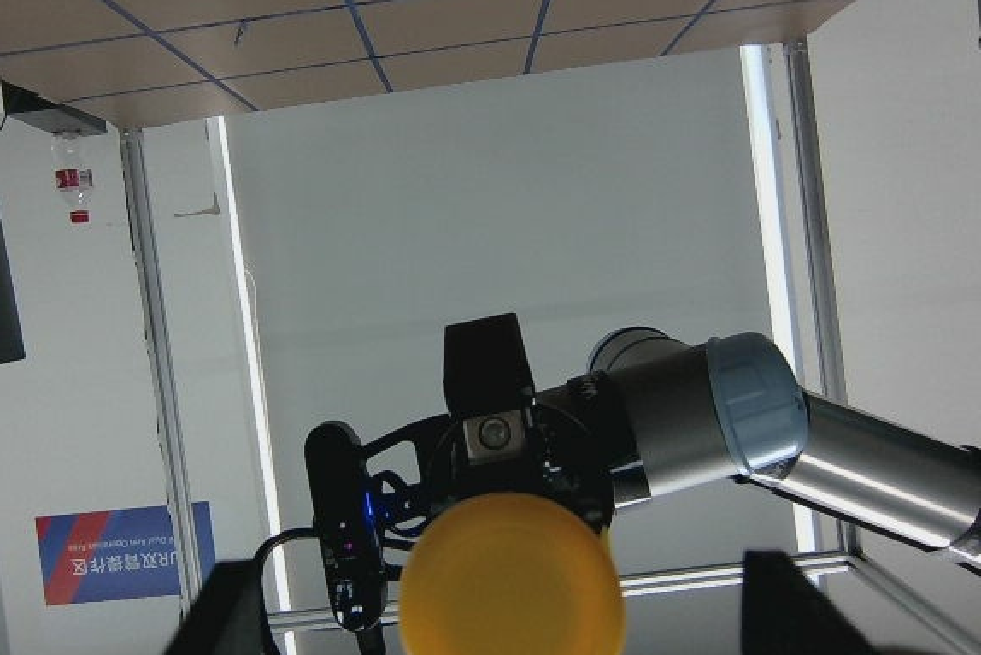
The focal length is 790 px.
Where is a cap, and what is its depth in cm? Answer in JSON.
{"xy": [511, 602], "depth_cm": 17.3}
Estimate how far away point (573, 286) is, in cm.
247.5
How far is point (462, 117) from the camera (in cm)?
247.6
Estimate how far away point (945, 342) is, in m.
2.194
